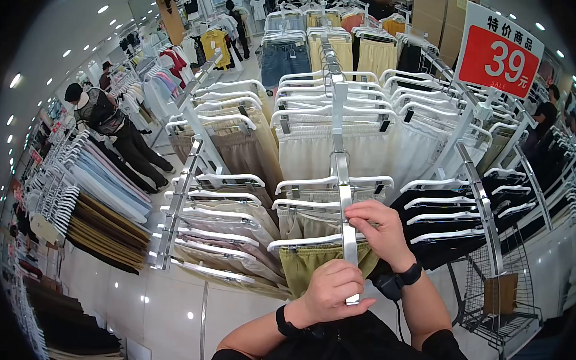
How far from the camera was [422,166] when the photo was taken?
637 mm

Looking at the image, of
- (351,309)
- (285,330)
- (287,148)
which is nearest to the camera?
(351,309)

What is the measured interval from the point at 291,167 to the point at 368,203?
39.2cm

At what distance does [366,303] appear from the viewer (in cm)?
25.2

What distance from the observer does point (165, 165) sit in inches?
81.90

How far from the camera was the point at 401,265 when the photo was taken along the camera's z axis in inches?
11.95

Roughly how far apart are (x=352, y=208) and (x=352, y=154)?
0.301 m

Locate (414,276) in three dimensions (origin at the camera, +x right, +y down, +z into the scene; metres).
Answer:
(0.244, 0.185, 0.297)

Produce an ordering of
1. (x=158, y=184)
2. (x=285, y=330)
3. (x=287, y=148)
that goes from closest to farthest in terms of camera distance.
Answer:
(x=285, y=330), (x=287, y=148), (x=158, y=184)

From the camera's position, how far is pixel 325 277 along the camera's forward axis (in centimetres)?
28.2

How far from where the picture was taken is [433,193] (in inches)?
21.20

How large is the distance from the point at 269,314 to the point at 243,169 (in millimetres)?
499

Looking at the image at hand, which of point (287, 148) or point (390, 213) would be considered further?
point (287, 148)

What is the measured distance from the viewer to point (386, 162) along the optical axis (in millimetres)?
699

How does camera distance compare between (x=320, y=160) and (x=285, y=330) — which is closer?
(x=285, y=330)

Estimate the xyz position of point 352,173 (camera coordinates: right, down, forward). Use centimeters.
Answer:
(22.7, -2.5, 68.7)

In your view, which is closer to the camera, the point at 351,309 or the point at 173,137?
the point at 351,309

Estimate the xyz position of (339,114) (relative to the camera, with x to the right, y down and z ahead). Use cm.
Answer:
(12.4, -15.9, 45.9)

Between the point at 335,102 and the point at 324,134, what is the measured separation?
15.4 cm

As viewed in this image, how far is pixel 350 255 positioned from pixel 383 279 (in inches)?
3.56

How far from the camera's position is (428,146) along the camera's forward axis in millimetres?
552

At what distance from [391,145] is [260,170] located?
47.6cm

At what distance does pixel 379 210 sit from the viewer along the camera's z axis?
0.334m
